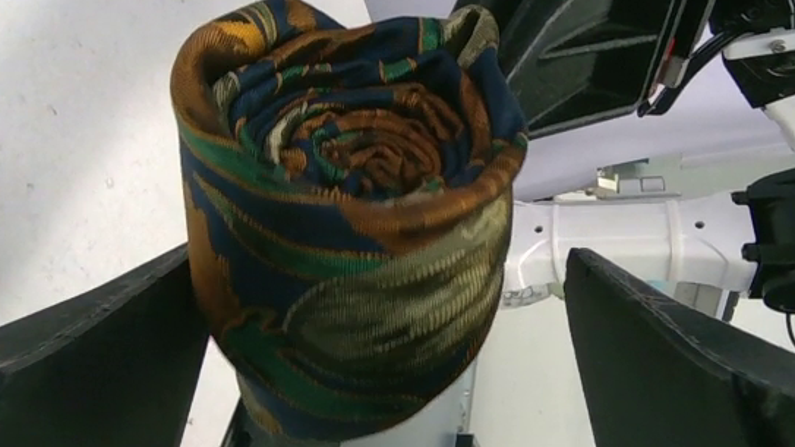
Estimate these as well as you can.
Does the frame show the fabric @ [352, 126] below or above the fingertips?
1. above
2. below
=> 1
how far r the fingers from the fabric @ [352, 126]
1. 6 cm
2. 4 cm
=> 2
